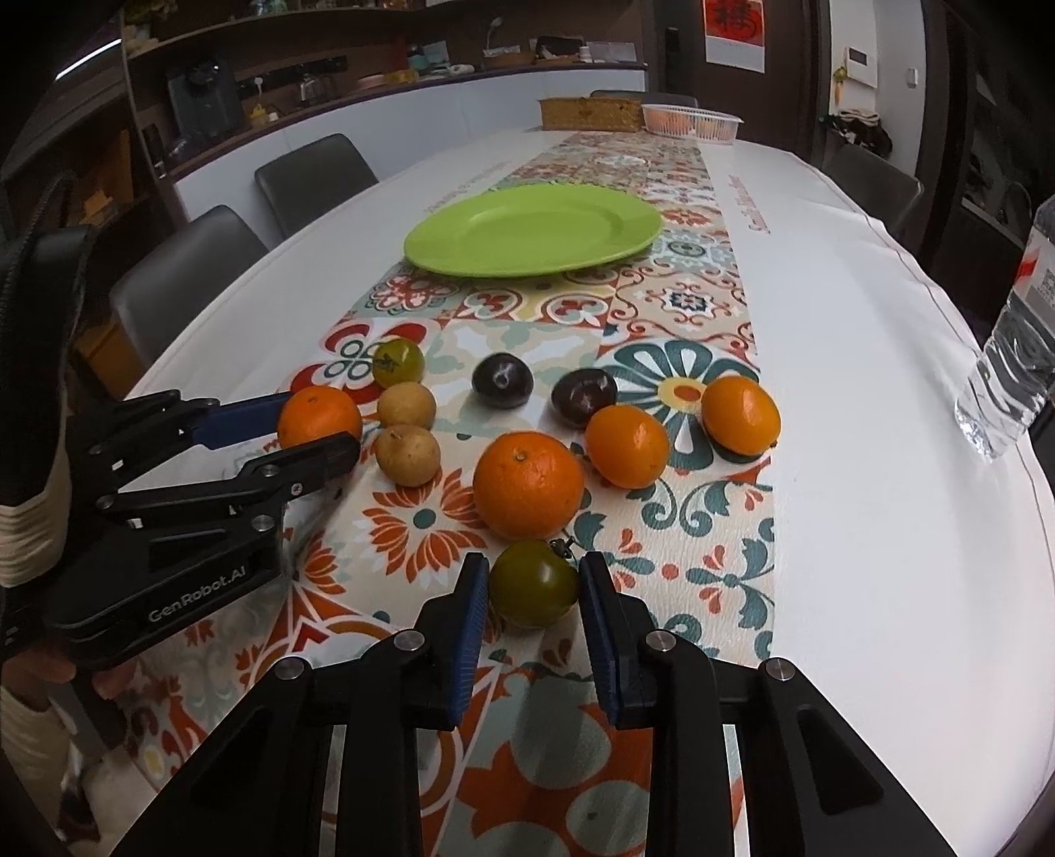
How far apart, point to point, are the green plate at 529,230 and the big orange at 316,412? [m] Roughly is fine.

I'd say 0.26m.

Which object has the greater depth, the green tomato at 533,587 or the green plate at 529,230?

It would be the green plate.

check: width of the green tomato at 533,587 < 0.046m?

Yes.

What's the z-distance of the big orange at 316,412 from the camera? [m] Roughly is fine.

0.15m from the camera.

